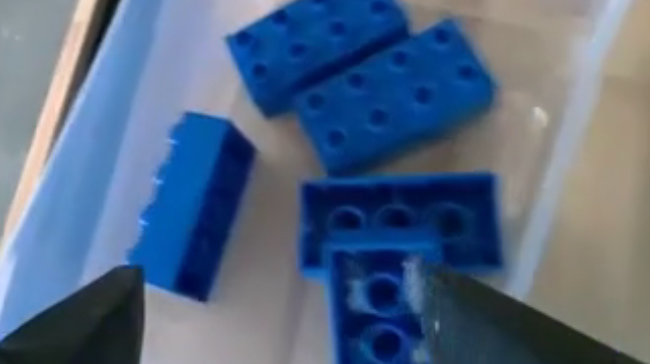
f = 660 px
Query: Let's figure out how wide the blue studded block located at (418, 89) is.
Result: roughly 3.4 centimeters
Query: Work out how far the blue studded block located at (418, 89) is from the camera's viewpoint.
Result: It's 22.3 centimeters away.
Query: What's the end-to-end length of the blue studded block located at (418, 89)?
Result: 6.1 centimeters or so.
